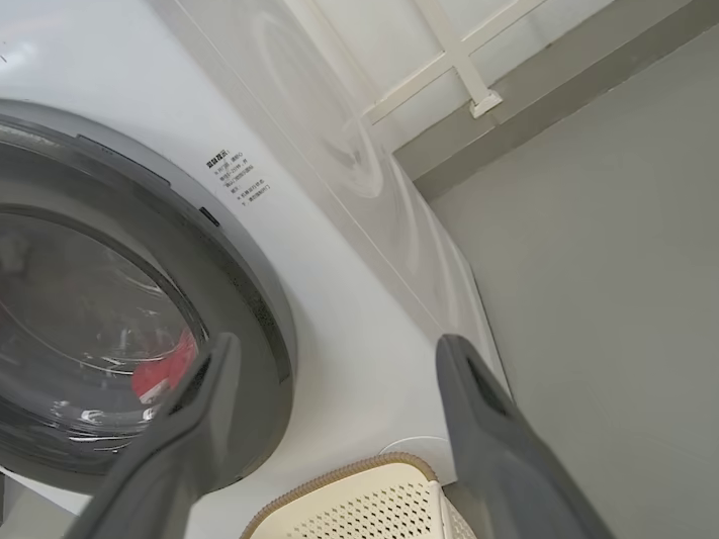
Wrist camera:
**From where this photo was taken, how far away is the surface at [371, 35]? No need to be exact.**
Its depth is about 1.07 meters.

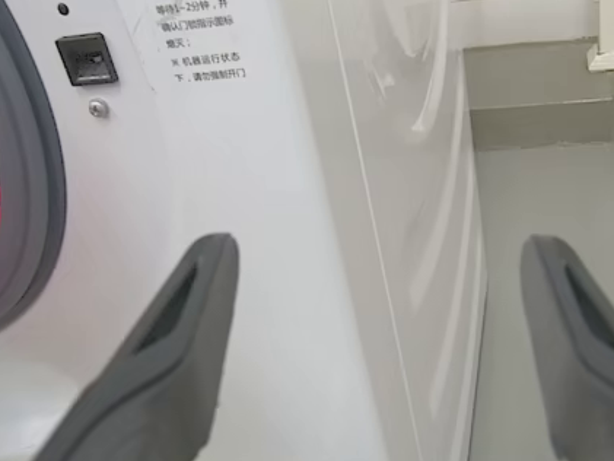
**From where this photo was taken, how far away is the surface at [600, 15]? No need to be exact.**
Its depth is about 0.94 meters.

